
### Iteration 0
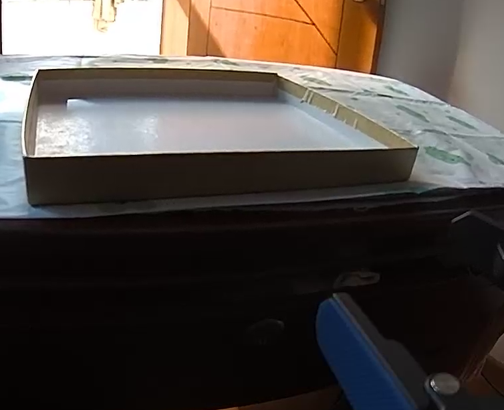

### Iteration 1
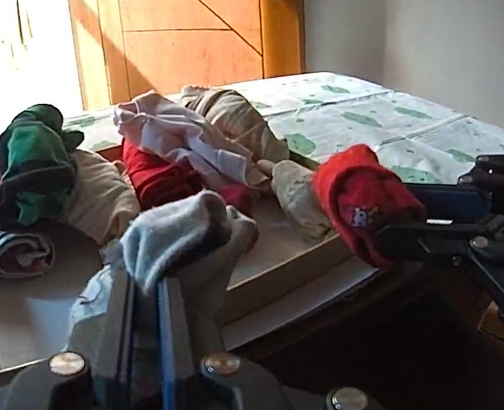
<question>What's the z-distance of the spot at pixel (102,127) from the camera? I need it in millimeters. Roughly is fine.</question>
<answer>Roughly 536 mm</answer>
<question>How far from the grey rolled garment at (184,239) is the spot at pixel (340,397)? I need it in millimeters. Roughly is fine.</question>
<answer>Roughly 63 mm</answer>
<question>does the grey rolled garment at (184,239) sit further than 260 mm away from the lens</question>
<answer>Nope</answer>
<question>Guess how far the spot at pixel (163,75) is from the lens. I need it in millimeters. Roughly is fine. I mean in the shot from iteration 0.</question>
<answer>Roughly 333 mm</answer>
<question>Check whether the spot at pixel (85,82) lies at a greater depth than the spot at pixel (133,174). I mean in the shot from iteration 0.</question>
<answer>Yep</answer>
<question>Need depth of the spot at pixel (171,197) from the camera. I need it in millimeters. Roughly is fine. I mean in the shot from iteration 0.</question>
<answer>Roughly 167 mm</answer>
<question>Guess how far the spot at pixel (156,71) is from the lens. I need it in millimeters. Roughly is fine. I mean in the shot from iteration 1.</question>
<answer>Roughly 1268 mm</answer>
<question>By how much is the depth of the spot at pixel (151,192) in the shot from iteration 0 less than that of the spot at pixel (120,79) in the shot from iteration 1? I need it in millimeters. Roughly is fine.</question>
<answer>1198 mm</answer>
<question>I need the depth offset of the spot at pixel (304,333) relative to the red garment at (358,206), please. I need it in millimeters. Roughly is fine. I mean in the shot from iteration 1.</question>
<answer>Roughly 37 mm</answer>
